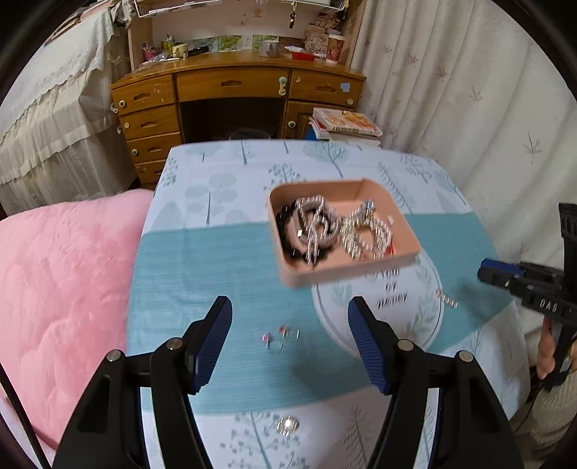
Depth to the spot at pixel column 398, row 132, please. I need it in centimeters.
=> 71.1
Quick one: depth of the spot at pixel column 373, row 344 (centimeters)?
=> 7.8
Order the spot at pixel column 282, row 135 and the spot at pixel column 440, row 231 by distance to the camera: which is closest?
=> spot at pixel column 440, row 231
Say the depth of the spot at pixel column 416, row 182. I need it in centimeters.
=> 41.2
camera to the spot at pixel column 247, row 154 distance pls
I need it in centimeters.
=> 38.1
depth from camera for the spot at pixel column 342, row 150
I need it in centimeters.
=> 42.8
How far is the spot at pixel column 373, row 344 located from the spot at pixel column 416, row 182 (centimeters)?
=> 45.2
